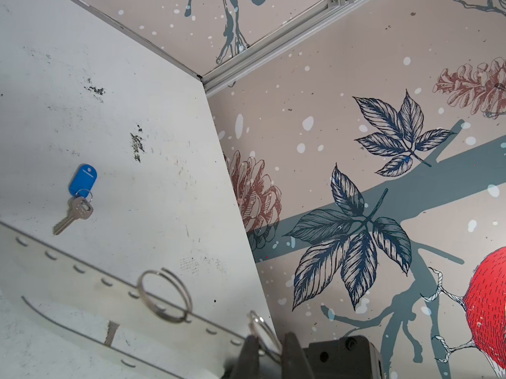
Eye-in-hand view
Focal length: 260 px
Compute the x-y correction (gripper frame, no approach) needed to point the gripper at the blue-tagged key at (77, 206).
left 22.7cm, down 6.3cm

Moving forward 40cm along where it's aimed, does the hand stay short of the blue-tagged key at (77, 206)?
no

